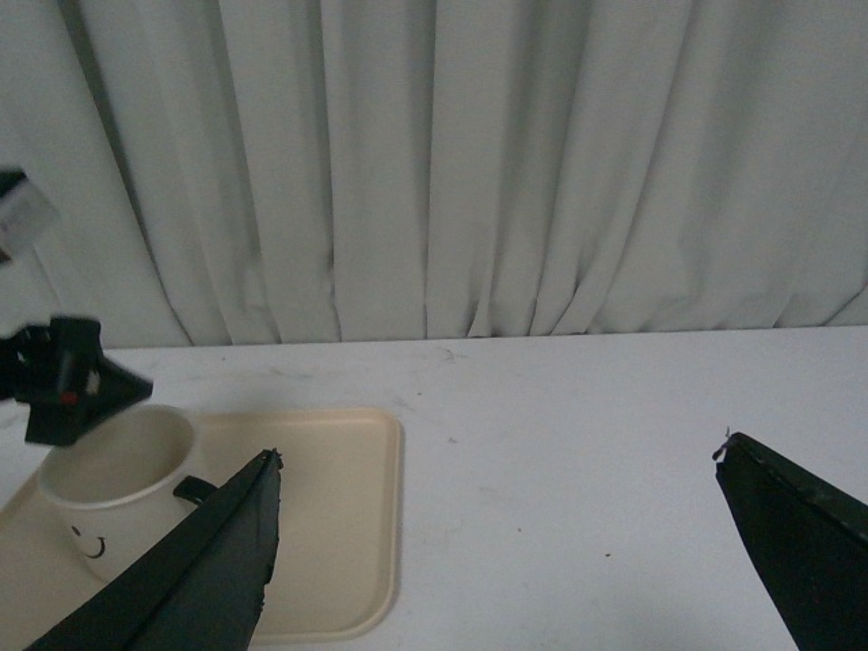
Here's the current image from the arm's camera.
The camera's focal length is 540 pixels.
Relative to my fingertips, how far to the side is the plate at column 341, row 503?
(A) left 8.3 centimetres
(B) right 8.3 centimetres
(A) left 8.3 centimetres
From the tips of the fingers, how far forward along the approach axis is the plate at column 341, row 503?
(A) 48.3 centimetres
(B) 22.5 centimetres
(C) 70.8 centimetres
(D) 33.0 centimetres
(B) 22.5 centimetres
